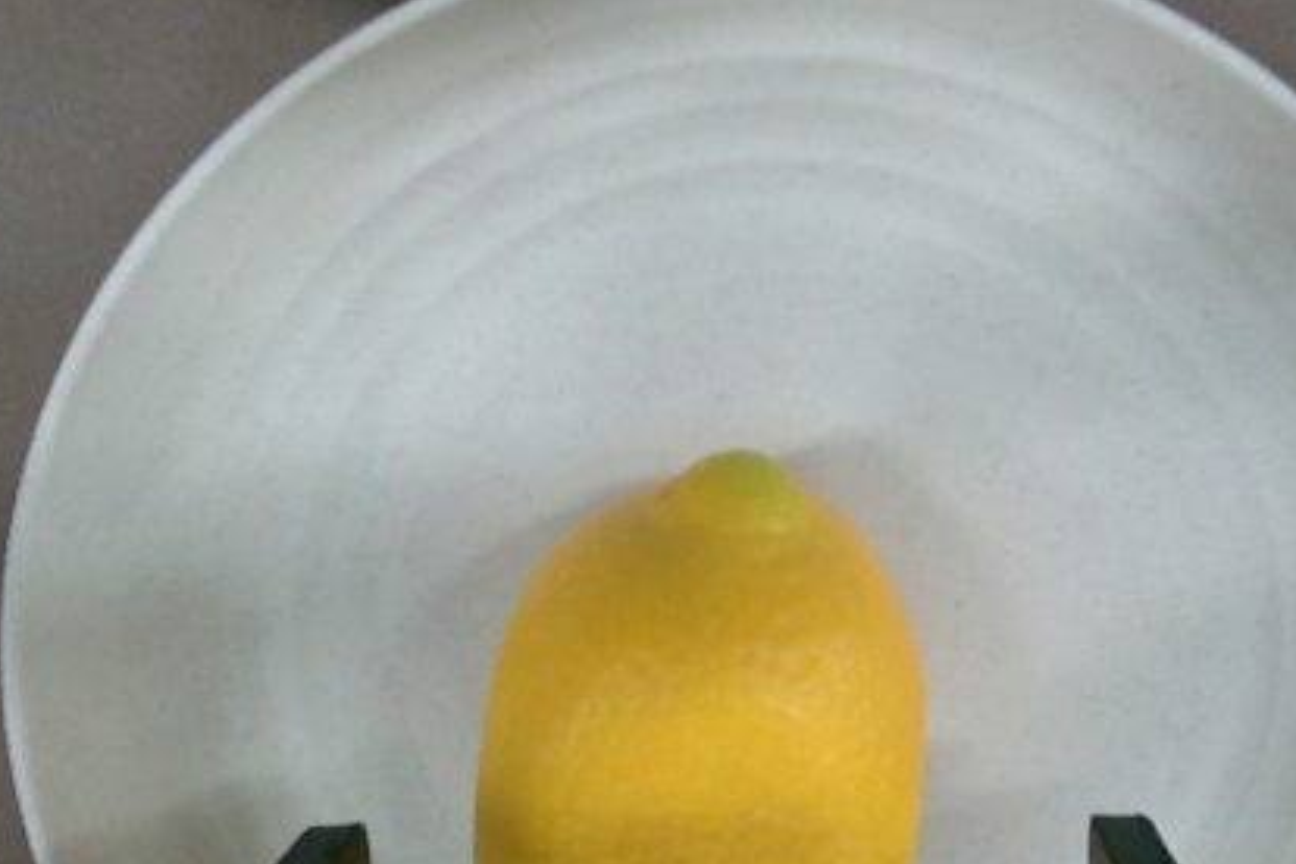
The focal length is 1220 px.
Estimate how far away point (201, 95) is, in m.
0.18
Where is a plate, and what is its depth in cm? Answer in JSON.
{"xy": [1153, 399], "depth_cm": 17.6}
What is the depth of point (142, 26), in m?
0.18
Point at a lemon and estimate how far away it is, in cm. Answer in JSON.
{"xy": [702, 787], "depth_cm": 14.9}
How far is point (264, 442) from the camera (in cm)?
17.7
